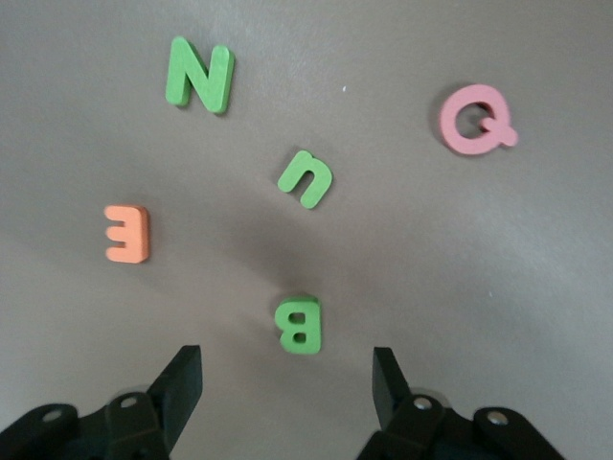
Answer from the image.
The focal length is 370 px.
would the small chunky green letter at (x=299, y=313) be more than 40 mm across
Answer:
no
